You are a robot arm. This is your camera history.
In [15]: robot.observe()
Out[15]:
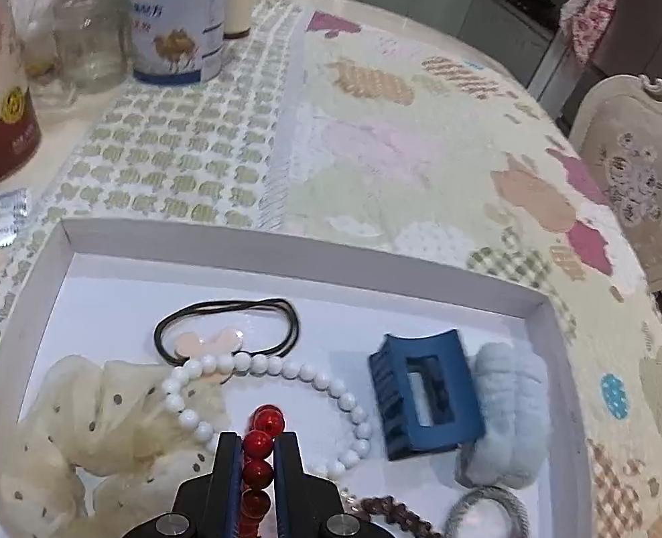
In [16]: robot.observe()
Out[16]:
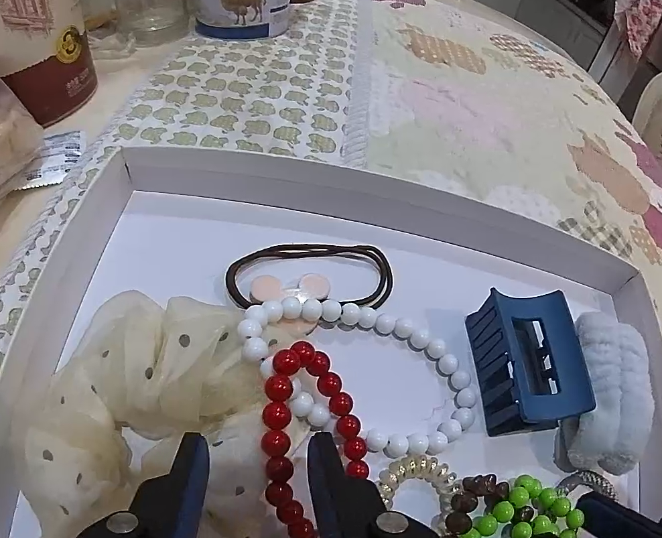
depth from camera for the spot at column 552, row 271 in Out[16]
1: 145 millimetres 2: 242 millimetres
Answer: 2
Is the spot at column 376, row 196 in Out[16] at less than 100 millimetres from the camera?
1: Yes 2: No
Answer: 2
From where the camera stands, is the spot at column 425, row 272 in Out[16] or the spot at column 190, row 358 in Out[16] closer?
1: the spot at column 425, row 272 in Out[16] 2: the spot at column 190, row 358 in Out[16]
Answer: 2
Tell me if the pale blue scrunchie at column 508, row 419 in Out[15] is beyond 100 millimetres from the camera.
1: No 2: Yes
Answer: 2
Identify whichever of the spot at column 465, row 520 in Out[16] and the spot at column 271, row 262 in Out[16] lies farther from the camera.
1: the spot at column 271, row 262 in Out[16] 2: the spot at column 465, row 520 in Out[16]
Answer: 1
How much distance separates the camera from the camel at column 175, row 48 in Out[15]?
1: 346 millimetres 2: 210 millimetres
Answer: 1
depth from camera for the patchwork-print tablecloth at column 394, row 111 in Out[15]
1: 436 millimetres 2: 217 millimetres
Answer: 1
